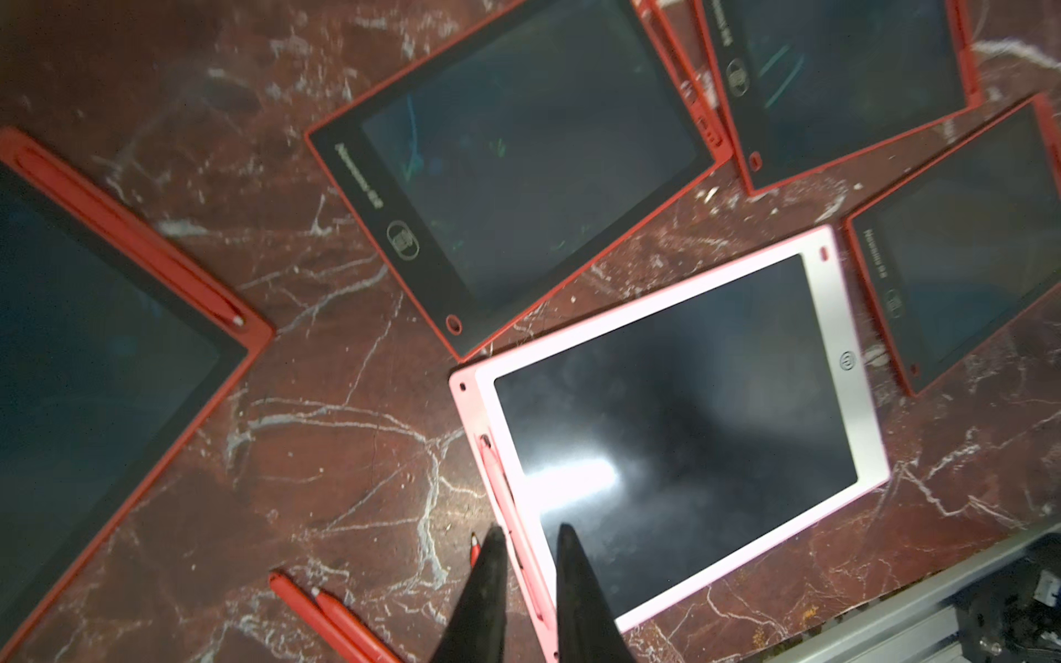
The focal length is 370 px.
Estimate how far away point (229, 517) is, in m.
0.199
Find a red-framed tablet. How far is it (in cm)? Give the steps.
Position in the image: (514, 153)
Opposite edges: (378, 250), (682, 52)
Size in pixels = √((682 - 378)² + (250 - 52)²) = 363 px
Physical size ≈ 22.5 cm
Distance from the camera = focal length · physical size / size in pixels = 370 · 22.5 / 363 = 22.9 cm
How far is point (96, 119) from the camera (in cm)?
18.2
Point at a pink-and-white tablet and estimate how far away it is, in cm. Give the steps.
Position in the image: (676, 426)
Opposite edges: (632, 301), (737, 566)
Size in pixels = √((737 - 632)² + (566 - 301)²) = 285 px
Physical size ≈ 19.0 cm
Distance from the camera = focal length · physical size / size in pixels = 370 · 19.0 / 285 = 24.7 cm
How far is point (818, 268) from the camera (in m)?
0.264
